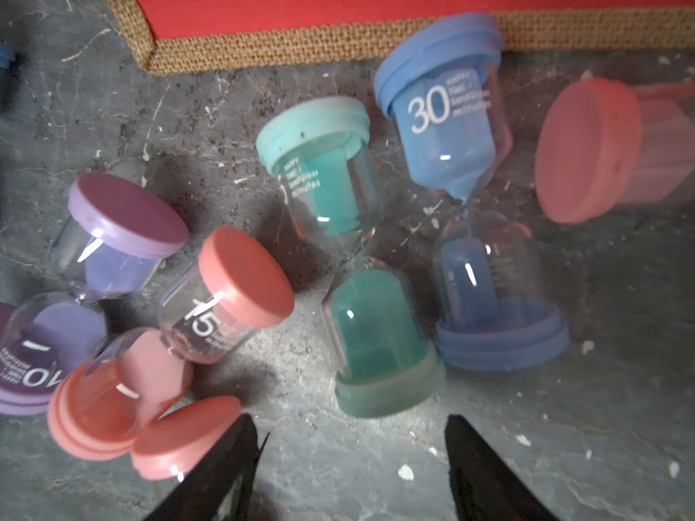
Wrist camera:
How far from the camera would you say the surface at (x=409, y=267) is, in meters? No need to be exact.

From the viewpoint of this photo, the surface at (x=409, y=267) is 0.13 m away.

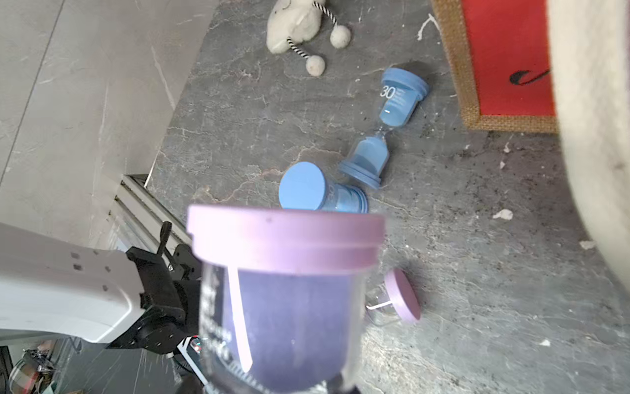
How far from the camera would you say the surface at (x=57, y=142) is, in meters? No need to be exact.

From the viewpoint of this photo, the surface at (x=57, y=142) is 0.48 m away.

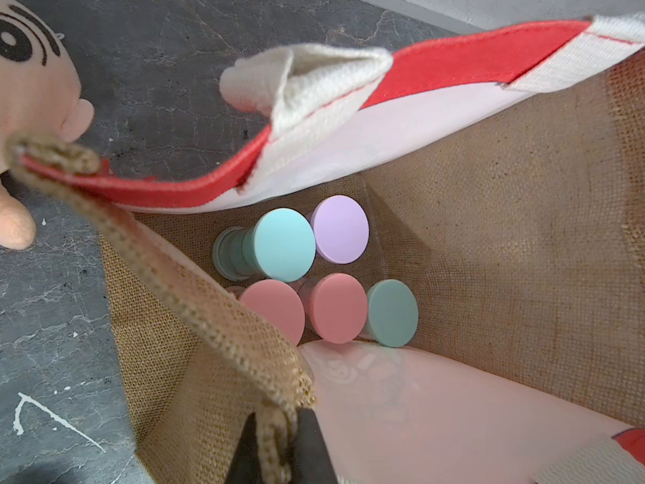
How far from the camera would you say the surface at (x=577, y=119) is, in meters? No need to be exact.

From the viewpoint of this photo, the surface at (x=577, y=119) is 0.19 m away.

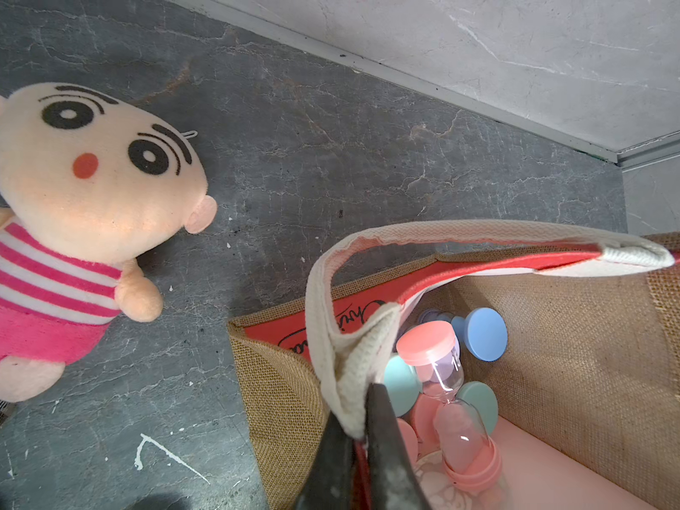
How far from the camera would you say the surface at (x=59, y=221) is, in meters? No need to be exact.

From the viewpoint of this photo, the surface at (x=59, y=221) is 0.18 m away.

